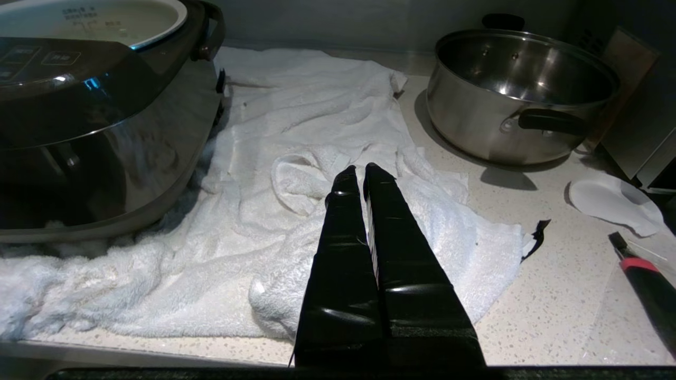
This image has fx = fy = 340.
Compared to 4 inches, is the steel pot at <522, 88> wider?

yes

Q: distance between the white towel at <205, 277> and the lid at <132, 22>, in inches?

Roughly 15.6 inches in a straight line.

